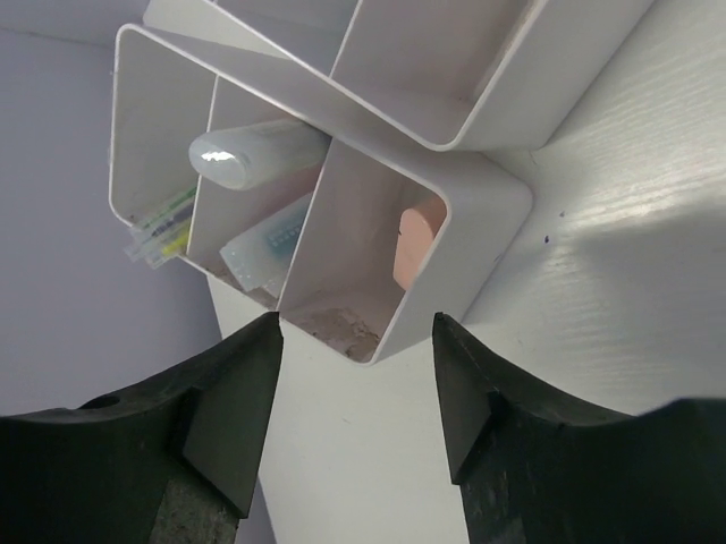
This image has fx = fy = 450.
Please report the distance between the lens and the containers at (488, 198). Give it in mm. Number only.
175
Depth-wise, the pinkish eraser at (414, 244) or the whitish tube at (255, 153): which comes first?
whitish tube
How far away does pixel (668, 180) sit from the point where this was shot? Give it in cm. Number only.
16.9
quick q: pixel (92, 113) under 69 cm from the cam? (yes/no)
yes
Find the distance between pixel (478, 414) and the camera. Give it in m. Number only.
0.084
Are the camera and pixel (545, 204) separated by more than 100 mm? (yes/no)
yes
